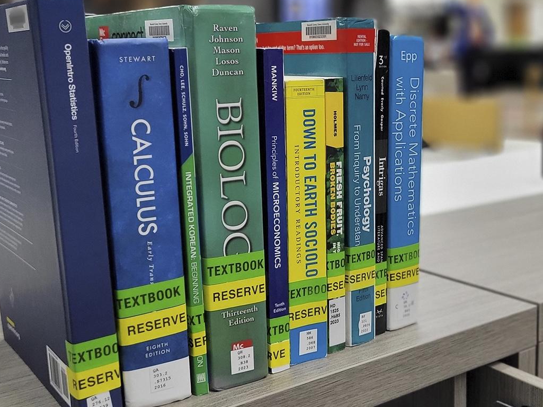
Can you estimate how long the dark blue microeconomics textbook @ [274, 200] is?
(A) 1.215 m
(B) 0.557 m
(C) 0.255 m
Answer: C
